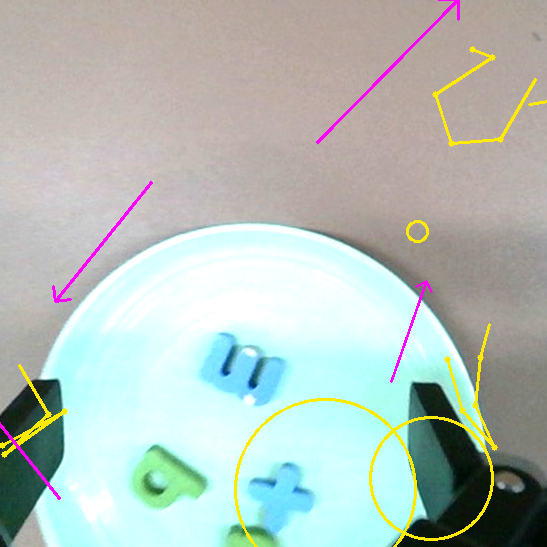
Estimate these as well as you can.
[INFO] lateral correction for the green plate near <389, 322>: Right.
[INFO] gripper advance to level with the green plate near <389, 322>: 10.3 cm.
